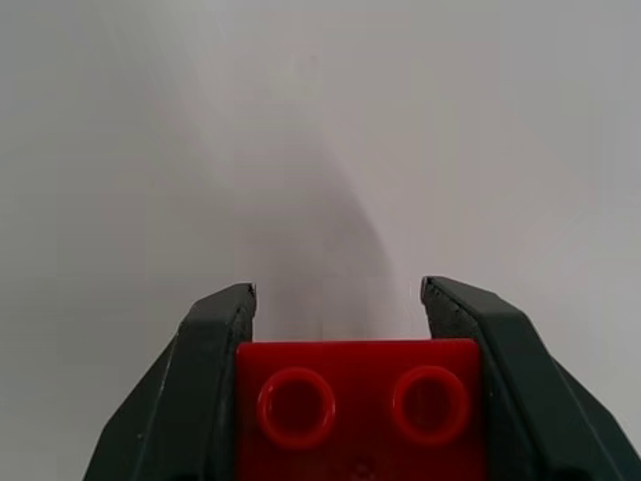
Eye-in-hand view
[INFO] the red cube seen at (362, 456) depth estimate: 6.6 centimeters
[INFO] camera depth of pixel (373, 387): 6.8 centimeters
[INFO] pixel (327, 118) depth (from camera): 13.3 centimeters
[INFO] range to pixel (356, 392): 6.8 centimeters
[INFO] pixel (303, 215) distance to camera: 12.7 centimeters
